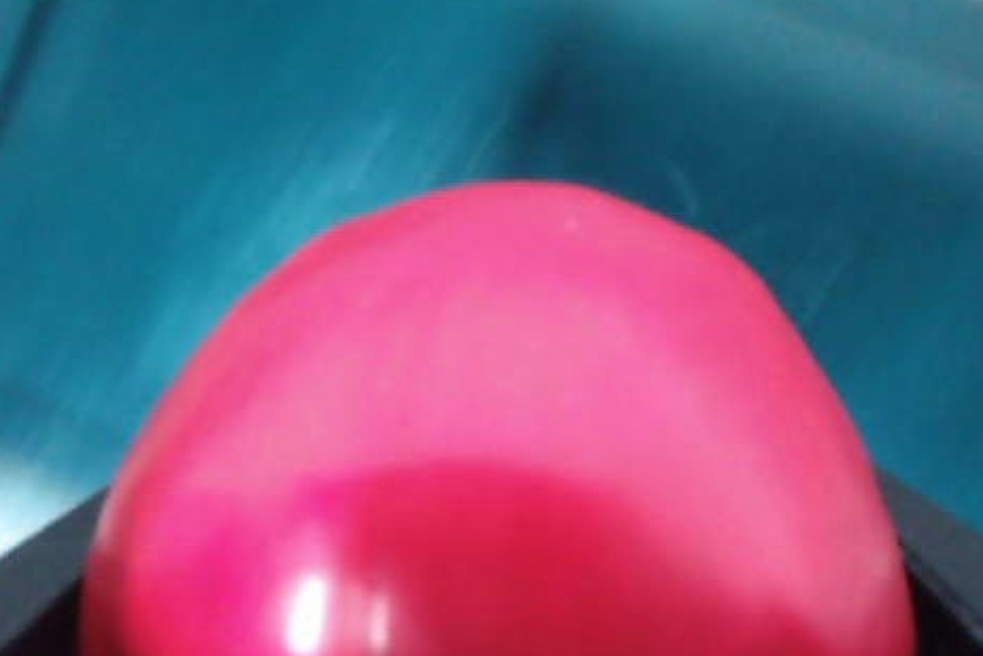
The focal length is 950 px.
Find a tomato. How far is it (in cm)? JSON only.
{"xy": [510, 465], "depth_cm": 6.7}
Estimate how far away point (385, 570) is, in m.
0.06
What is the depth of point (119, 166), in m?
0.20
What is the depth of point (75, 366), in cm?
19.6
